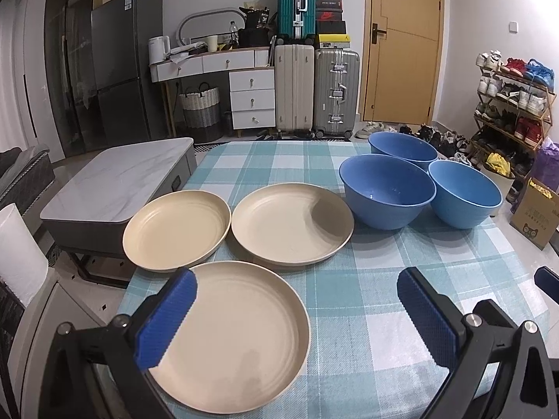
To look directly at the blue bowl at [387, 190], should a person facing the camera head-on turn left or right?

left

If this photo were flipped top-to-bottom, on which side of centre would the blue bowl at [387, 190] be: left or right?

right

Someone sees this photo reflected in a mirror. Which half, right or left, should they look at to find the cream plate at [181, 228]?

right

